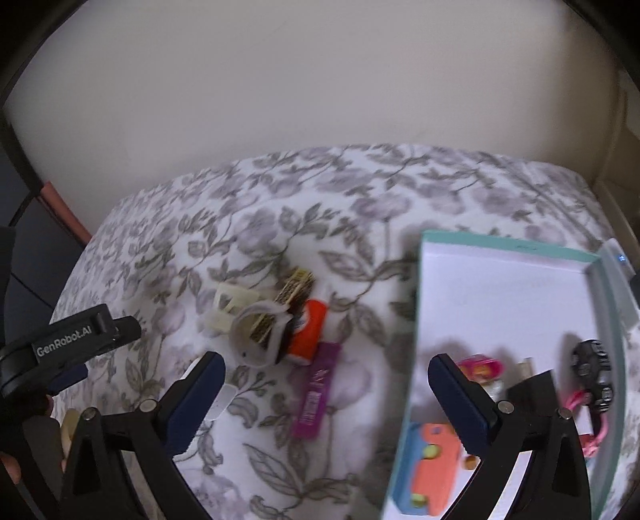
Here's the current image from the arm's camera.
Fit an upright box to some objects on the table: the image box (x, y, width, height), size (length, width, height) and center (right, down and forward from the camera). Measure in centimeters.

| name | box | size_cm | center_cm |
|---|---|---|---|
| orange cylindrical container | [286, 281, 45, 85] | [7.1, 1.8, 2.2] | [-0.5, 5.2, 19.5] |

